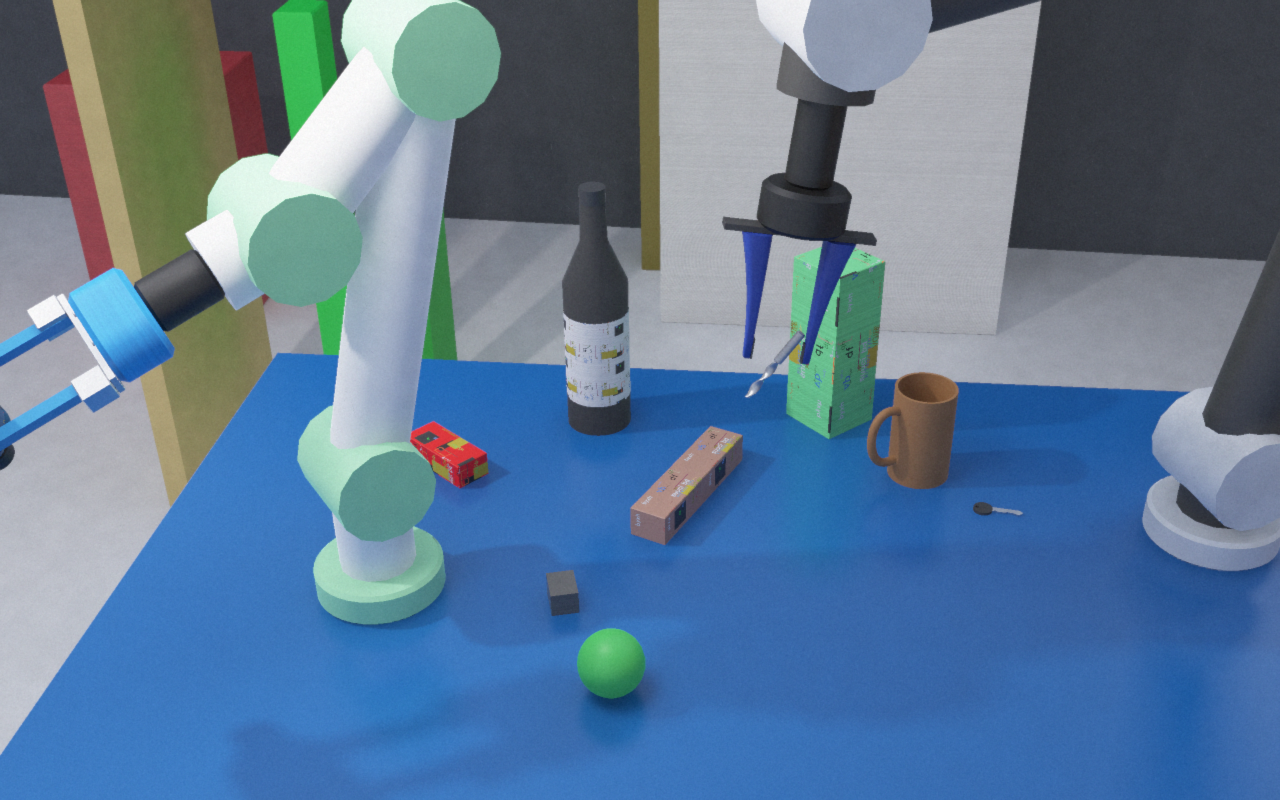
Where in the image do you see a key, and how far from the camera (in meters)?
[989,509], 1.489 meters

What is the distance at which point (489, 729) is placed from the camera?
121.9cm

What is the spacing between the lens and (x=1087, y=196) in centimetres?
384.7

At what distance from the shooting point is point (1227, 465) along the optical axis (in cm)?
133.9

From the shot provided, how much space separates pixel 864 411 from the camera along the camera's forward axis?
164.0cm

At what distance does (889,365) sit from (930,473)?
1.893 meters

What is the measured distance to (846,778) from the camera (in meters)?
1.164

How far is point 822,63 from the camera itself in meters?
1.037

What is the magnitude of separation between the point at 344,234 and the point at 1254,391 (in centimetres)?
87.2

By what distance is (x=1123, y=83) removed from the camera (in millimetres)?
3673

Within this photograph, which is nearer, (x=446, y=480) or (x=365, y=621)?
(x=365, y=621)

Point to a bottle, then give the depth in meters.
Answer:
(596, 325), 1.557 meters

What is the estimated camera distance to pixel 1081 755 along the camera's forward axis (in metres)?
1.183

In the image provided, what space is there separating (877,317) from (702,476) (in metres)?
0.286

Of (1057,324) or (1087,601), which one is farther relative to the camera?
(1057,324)

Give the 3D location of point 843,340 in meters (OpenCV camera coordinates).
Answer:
(0.231, -0.068, 1.559)

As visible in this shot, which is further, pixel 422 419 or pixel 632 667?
pixel 422 419

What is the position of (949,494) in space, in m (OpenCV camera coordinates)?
(0.343, 0.105, 1.520)

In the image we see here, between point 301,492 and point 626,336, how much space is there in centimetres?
40.9
